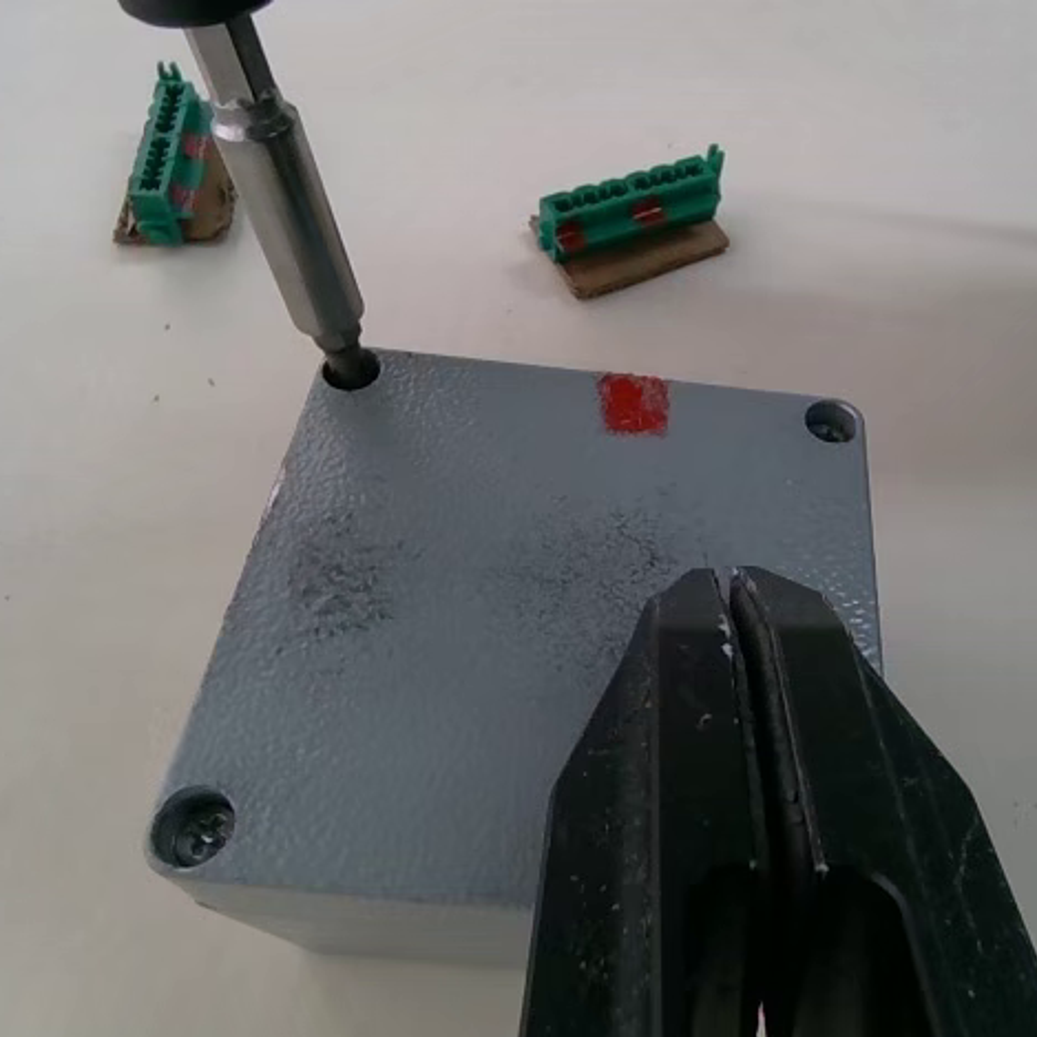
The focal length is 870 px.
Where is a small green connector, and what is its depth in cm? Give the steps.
Location: (664, 197)
Edge pixels: (539, 234), (719, 180)
Size in pixels = sqrt((719 - 539)^2 + (234 - 180)^2) = 188 px
Real size: about 4.2 cm
Depth = focal length * real size / size in pixels = 870 * 4.2 / 188 = 19.4 cm
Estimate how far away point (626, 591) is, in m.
0.090
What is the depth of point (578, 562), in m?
0.094
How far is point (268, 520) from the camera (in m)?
0.095
